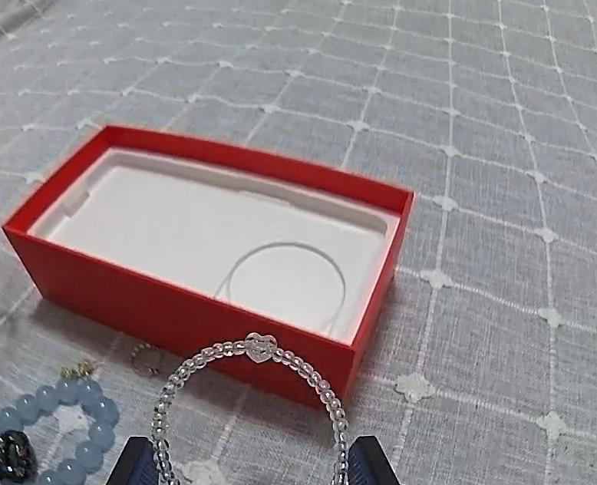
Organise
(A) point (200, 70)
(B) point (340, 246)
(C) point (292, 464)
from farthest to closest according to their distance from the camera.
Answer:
(A) point (200, 70) → (B) point (340, 246) → (C) point (292, 464)

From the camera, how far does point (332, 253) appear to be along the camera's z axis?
8.57 inches

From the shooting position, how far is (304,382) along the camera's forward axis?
192 mm

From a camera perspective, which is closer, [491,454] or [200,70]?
[491,454]

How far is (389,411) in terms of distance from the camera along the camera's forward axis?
0.642ft

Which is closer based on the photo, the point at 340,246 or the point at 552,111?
the point at 340,246

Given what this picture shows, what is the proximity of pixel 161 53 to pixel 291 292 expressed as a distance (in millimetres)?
398

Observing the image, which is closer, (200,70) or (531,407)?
(531,407)

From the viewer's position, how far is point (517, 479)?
17.0 centimetres

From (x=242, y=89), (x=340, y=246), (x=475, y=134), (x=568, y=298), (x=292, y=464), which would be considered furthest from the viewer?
(x=242, y=89)

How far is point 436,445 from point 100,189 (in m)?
0.22

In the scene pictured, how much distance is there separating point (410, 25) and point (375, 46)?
0.10 meters

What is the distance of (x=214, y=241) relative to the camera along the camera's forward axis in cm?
22.3

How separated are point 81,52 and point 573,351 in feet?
1.93

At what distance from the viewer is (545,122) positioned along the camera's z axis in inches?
16.10

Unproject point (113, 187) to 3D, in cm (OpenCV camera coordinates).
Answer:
(-10.2, -3.4, 25.0)

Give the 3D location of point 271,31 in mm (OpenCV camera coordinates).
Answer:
(-28, -261, 535)

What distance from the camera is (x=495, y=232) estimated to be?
28.6cm

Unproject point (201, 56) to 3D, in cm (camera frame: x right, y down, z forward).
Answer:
(-9.8, -20.3, 47.2)

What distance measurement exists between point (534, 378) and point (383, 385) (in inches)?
3.15

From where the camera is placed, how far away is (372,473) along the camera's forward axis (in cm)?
9.1

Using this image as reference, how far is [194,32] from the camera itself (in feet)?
1.77

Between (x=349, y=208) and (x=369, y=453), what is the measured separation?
0.14m
